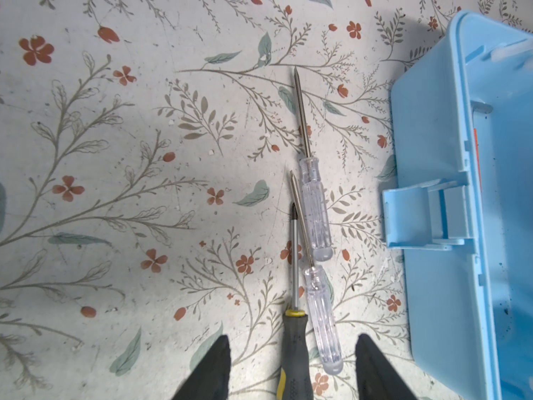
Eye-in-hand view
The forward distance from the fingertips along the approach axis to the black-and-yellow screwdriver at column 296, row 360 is 0.040 m.
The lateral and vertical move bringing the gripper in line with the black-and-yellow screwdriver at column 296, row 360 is 0.004 m to the right and 0.067 m down.
